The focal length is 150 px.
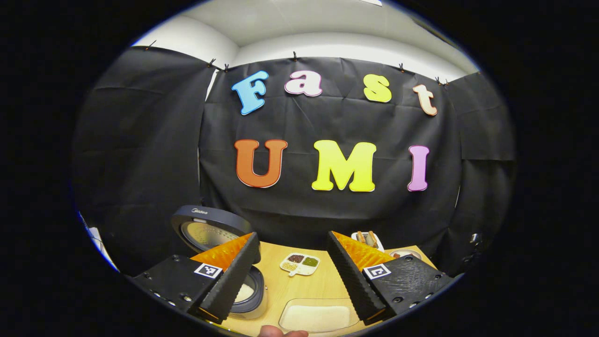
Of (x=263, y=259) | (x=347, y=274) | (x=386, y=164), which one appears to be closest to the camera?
(x=347, y=274)

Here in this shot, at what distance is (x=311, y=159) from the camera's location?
747 mm

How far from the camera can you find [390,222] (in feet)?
2.154

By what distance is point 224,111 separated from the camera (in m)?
0.793

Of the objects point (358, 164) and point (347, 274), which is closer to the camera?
point (347, 274)

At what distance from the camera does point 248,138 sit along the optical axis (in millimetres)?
792

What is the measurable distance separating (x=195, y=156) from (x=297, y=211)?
0.709 meters

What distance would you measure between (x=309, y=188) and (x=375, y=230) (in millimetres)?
460

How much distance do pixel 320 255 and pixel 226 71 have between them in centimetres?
143.8

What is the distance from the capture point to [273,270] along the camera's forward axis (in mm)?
460

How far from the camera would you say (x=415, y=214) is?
0.604m

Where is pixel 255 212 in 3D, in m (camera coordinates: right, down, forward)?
(-0.230, 0.260, 0.757)

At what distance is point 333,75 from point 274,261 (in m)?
1.158

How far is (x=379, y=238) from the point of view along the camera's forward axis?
26.11 inches

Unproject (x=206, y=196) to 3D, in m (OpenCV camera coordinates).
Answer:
(-0.587, 0.188, 0.815)

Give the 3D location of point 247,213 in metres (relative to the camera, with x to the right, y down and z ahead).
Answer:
(-0.281, 0.269, 0.763)

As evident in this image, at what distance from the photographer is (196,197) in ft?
2.514

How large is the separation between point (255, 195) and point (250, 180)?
0.097 metres

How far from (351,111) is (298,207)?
25.24 inches

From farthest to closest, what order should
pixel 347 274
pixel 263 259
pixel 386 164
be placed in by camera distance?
pixel 386 164
pixel 263 259
pixel 347 274

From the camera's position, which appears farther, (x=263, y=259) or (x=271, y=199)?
(x=271, y=199)

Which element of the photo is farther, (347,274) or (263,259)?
(263,259)

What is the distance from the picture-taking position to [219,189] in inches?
31.01
